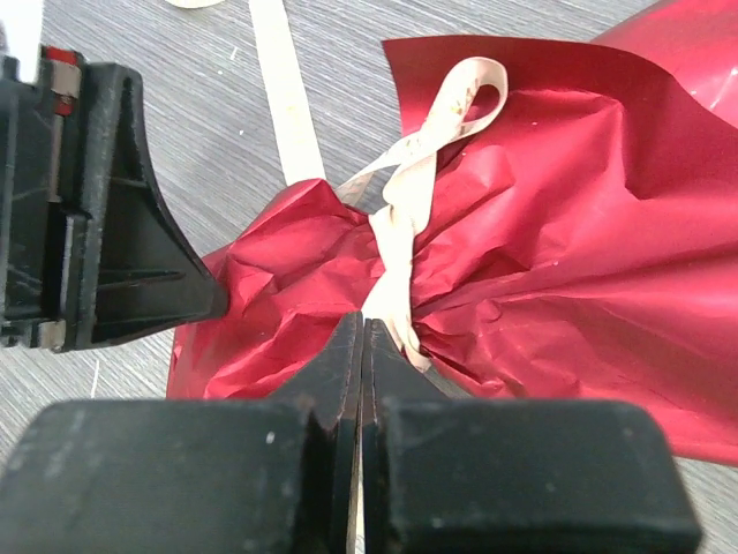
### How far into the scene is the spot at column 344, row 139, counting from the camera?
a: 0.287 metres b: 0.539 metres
a

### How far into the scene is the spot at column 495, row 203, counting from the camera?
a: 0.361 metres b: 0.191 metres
b

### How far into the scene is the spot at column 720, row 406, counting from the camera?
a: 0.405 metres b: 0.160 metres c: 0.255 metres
b

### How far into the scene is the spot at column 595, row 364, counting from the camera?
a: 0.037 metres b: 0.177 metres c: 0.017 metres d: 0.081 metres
b

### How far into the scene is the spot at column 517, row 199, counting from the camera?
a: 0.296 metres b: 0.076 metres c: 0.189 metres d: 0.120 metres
c

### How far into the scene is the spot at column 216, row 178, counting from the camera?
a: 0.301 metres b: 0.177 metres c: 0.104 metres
a

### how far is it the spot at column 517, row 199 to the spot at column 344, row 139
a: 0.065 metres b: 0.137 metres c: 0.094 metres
b

